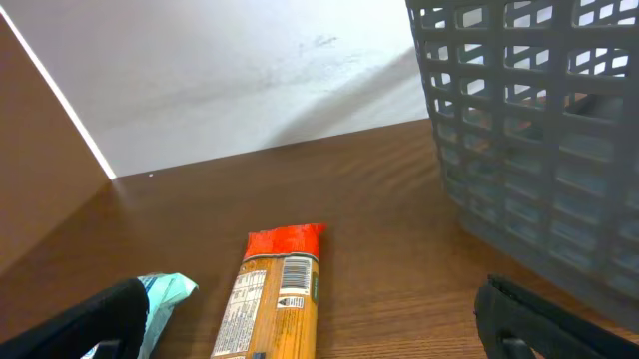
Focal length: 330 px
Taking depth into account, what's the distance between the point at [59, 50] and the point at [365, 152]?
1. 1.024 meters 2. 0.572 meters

2.

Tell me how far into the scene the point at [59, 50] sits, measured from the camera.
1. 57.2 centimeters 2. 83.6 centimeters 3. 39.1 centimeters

1.

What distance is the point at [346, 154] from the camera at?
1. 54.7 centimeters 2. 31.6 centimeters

1.

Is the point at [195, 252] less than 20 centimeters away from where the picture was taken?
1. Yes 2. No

2.

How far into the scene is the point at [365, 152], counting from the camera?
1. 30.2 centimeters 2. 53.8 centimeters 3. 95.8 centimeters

2.

